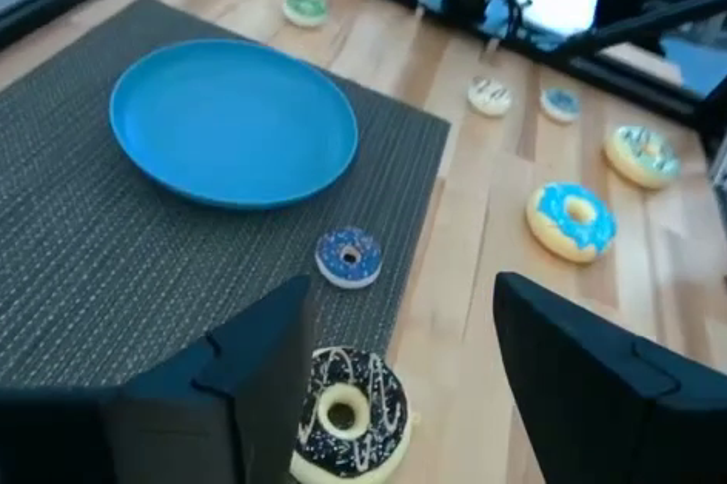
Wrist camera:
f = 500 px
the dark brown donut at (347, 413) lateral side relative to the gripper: Left.
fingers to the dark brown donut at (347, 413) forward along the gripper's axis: 139 mm.
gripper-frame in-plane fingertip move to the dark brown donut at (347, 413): Left by 20 mm, then down by 157 mm.
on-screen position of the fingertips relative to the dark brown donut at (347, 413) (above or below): Above.
